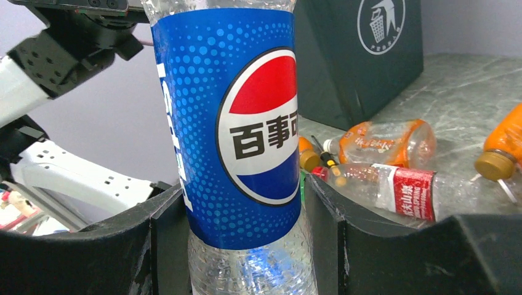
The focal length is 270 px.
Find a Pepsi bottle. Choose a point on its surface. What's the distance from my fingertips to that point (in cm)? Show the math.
Where the fingertips would meet: at (255, 179), depth ≈ 14.9 cm
Pepsi bottle: at (223, 39), depth ≈ 7.6 cm
Forward = object depth − fingertip depth = 7.6 − 14.9 = -7.3 cm
Right of the fingertips ≈ -0.6 cm
Down from the fingertips ≈ -4.9 cm
Total distance = √(forward² + right² + down²) = √((-7.3)² + (-0.6)² + (-4.9)²) = 8.8 cm
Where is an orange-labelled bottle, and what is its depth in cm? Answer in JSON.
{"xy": [495, 164], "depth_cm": 34.3}
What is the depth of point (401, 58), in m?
0.567
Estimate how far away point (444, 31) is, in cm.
64.5
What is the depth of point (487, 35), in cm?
57.2
